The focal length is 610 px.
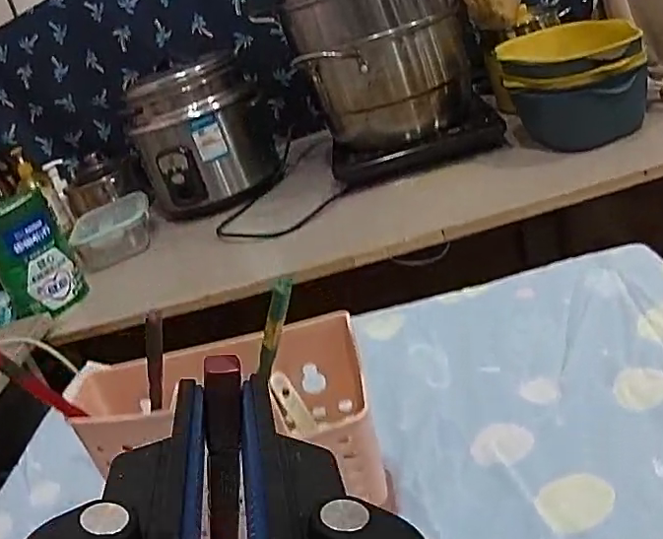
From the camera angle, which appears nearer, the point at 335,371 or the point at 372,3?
the point at 335,371

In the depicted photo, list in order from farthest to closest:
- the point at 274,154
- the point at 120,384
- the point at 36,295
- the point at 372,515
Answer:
the point at 274,154 → the point at 36,295 → the point at 120,384 → the point at 372,515

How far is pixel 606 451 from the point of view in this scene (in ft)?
1.285

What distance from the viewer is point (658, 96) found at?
0.887 m

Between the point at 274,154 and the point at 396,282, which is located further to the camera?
the point at 274,154

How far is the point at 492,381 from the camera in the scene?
0.501 metres

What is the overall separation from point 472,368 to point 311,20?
584 millimetres

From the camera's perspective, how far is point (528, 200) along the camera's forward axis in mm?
736

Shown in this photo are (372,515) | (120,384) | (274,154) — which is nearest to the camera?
(372,515)

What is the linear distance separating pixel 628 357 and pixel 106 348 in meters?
0.690

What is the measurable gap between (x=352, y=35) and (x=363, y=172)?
211 mm

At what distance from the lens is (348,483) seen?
0.376m

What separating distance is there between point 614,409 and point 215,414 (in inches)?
15.79

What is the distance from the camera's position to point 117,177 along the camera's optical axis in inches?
47.41

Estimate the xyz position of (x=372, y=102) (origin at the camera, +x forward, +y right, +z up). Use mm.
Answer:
(897, 67, 248)

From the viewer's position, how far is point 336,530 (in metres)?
0.077

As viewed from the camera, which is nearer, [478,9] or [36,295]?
[36,295]

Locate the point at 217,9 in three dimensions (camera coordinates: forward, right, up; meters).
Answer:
(1.166, -0.222, 0.537)

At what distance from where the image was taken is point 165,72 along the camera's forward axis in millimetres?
1008

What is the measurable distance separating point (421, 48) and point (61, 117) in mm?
875

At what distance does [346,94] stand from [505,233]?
0.314 meters

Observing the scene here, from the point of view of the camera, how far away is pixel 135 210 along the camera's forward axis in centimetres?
102.3

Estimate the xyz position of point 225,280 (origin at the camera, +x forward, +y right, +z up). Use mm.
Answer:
(803, -141, -15)
